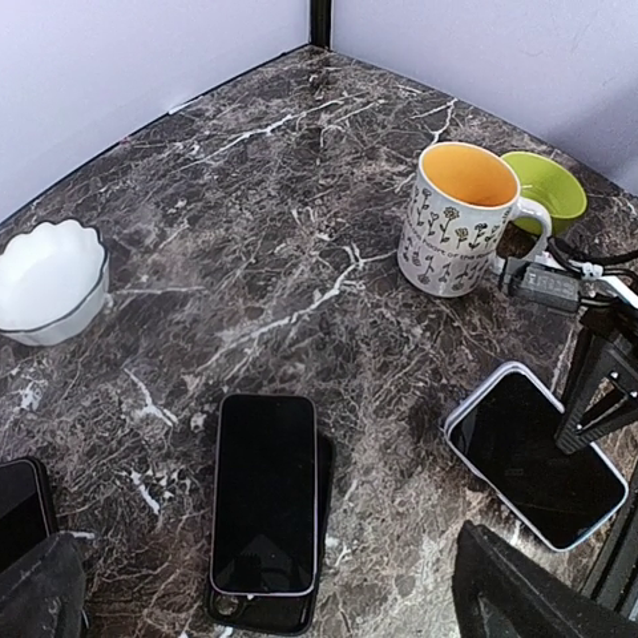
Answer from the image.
[request] I need to line up with the phone case at column 511, row 368. How far sideways (cm)?
[reply] Right: 16.7 cm
[request] Test item: indicate whether the speckled mug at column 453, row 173 is located left or right of the gripper.
[reply] Right
[request] How far must the end effector move forward until its tips are level with the speckled mug (cm)?
[reply] About 32.1 cm
[request] How far forward until the jaws are level with the phone case at column 511, row 368 (cm)?
[reply] About 17.7 cm
[request] Gripper frame: the speckled mug's up/down offset from the tool axis (cm)?
[reply] Up: 5.8 cm
